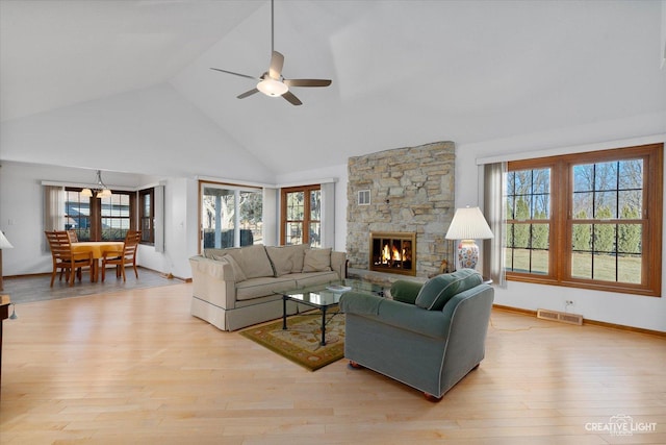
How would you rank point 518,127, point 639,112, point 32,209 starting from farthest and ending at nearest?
point 32,209
point 518,127
point 639,112

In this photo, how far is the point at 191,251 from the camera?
6277 mm

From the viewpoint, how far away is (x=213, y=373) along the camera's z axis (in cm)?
250

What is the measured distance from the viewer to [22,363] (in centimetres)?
263

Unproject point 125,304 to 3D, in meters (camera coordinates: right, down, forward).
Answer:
(-3.05, 1.21, 4.52)

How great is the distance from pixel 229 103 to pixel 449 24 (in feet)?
12.9

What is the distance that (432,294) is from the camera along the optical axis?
2.09 metres

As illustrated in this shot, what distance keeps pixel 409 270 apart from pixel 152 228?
6.24 metres

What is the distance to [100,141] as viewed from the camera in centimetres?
509

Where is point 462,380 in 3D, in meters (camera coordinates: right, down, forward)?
(1.02, 1.24, 2.42)

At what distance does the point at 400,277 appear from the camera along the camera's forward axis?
17.2 ft

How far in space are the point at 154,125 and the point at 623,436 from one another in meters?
6.95

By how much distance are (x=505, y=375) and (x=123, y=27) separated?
470 centimetres

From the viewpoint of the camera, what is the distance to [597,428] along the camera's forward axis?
1879 millimetres

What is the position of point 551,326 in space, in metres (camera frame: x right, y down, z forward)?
(2.61, 1.24, 3.68)

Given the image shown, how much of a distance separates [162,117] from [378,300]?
544 centimetres

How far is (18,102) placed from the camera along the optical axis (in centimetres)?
397

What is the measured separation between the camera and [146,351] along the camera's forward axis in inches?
114

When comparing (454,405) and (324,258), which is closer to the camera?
(454,405)

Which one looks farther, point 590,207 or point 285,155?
point 285,155

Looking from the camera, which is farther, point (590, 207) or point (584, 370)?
point (590, 207)

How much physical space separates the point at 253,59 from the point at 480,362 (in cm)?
458

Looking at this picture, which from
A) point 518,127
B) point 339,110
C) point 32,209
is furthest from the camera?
point 32,209
